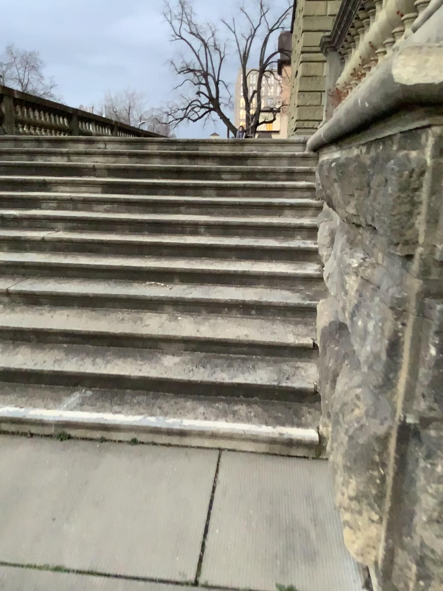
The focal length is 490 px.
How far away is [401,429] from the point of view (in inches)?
61.4

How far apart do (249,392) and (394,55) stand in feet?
6.87

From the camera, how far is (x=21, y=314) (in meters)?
3.38

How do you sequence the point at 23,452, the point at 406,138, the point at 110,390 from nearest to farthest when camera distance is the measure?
1. the point at 406,138
2. the point at 23,452
3. the point at 110,390

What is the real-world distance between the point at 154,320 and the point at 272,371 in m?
0.92

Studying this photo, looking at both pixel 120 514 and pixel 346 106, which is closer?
pixel 346 106

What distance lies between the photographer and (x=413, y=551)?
1.55 m

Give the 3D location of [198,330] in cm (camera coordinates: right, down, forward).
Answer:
(-15, 28, 332)

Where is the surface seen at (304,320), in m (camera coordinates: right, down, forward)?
(0.58, 0.22, 3.37)

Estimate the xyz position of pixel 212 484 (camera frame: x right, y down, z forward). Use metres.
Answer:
(-0.04, 0.94, 2.34)

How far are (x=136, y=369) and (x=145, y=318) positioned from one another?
1.66 ft

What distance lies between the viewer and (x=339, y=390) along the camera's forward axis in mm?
2109

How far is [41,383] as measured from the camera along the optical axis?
2953 mm

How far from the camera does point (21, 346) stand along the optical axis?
319 centimetres

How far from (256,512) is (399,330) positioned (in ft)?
3.72

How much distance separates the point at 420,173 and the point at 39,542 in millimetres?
1958

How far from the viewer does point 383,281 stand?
165cm

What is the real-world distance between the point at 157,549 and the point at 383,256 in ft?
4.69

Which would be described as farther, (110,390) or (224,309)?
(224,309)

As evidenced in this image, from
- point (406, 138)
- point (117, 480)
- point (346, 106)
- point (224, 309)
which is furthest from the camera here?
point (224, 309)

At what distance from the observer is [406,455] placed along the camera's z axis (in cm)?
155

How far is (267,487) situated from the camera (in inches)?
92.0

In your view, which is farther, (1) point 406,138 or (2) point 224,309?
(2) point 224,309
